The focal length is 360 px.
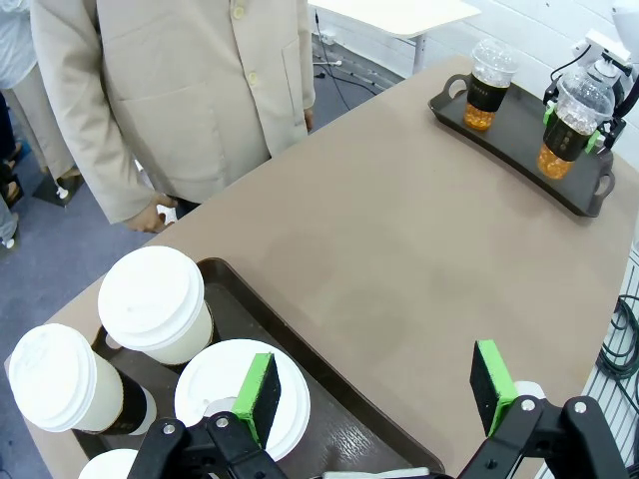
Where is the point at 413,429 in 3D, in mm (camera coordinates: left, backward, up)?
(-105, -358, -206)

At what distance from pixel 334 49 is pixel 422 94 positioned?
2.241 meters

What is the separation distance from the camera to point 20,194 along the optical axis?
1.759m

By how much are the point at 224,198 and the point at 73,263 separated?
4.788ft

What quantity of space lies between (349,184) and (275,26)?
0.272m

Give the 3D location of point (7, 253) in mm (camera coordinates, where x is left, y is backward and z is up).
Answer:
(1796, -1527, -52)

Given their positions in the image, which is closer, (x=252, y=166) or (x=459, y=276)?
(x=459, y=276)

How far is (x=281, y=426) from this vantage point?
321 millimetres

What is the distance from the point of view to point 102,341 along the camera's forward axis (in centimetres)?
38.0

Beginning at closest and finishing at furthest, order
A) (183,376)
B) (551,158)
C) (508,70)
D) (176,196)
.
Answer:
(183,376) < (551,158) < (508,70) < (176,196)

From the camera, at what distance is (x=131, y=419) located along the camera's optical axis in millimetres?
296

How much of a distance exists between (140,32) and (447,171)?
1.686ft

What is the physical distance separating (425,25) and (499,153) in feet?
2.082

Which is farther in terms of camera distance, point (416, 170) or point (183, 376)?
point (416, 170)

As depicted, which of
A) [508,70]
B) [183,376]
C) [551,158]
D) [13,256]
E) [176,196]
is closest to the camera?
[183,376]

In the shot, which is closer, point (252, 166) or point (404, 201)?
point (404, 201)

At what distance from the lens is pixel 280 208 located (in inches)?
20.65

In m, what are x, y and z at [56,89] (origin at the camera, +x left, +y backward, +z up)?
(0.360, -0.369, 0.213)

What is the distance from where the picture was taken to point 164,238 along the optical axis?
1.618 feet

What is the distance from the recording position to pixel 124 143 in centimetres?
49.8

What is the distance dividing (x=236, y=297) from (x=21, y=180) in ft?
8.070

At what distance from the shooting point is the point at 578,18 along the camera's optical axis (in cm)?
111.1

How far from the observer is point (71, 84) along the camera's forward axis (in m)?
0.376
